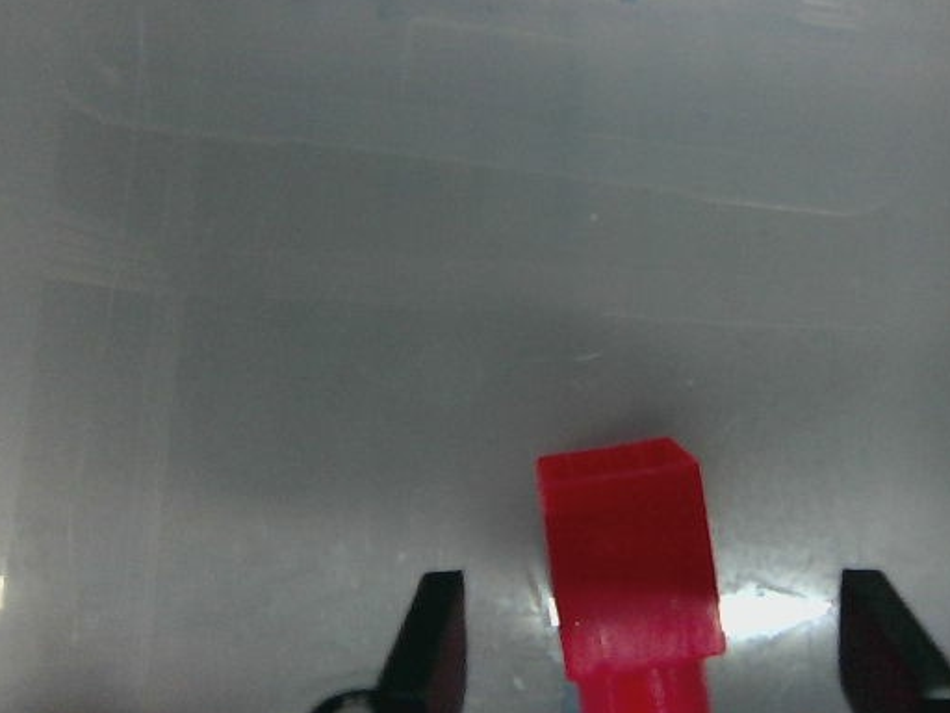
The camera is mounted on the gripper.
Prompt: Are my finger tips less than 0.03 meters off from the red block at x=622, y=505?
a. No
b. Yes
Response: b. Yes

